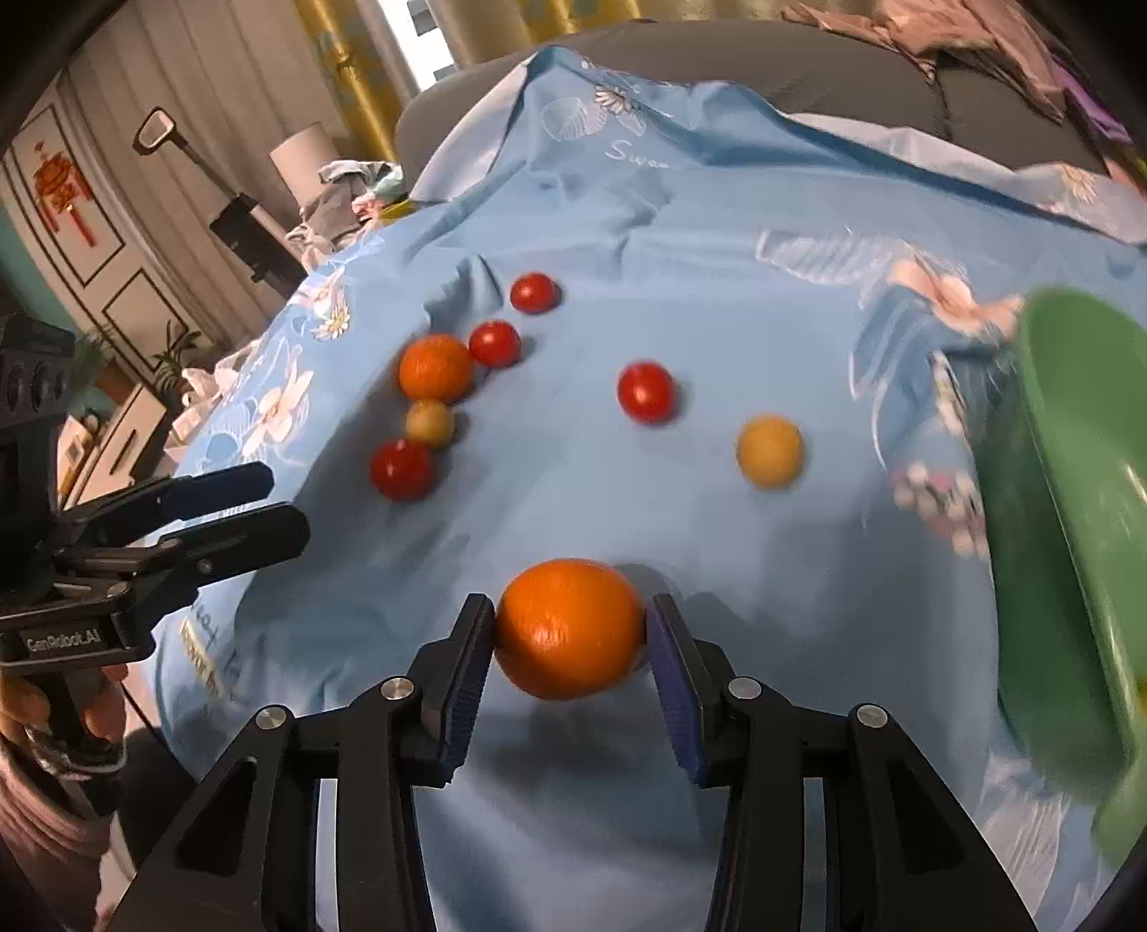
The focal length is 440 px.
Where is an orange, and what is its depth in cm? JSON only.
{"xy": [570, 626], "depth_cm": 9.7}
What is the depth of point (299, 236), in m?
0.56
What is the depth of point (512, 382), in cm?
23.4
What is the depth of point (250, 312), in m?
1.49
